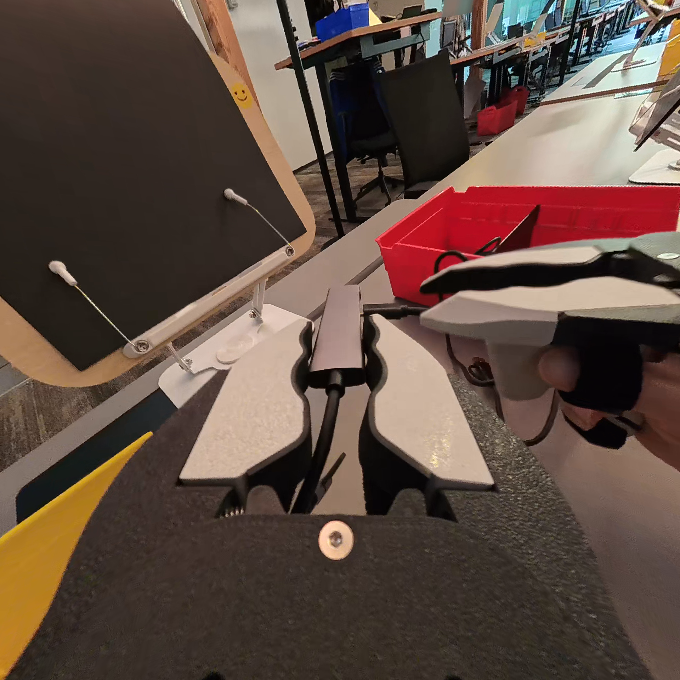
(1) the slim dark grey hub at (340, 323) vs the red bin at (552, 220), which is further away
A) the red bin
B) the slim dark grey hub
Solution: A
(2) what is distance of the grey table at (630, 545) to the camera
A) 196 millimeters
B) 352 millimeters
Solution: A
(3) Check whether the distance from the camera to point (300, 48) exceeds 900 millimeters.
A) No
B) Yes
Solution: B
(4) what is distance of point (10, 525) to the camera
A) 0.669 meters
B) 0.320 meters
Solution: B
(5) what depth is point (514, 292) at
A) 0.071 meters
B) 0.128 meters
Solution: B
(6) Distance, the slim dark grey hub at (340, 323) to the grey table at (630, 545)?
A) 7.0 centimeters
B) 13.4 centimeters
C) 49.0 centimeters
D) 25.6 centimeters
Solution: D
